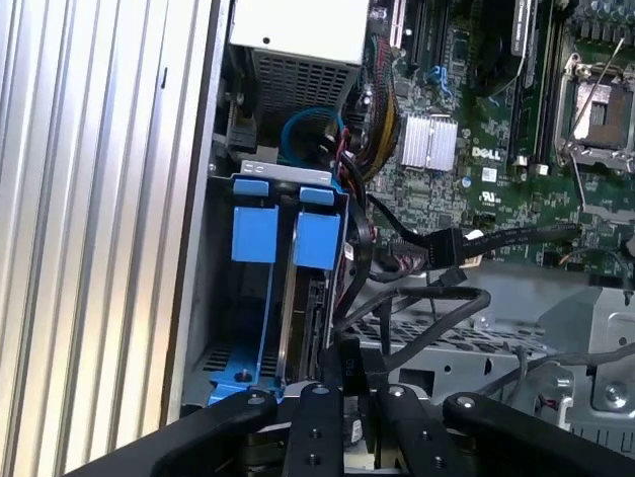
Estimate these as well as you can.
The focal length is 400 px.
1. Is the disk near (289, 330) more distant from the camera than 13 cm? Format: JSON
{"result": true}
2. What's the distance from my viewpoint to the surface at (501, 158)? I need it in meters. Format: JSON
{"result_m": 0.346}
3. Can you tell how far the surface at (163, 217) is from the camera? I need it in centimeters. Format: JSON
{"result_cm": 34.0}
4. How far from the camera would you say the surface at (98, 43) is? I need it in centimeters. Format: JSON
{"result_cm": 33.3}
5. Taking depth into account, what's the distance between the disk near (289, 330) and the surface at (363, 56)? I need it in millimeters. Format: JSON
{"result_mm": 138}
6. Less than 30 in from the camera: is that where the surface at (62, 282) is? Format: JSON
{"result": true}
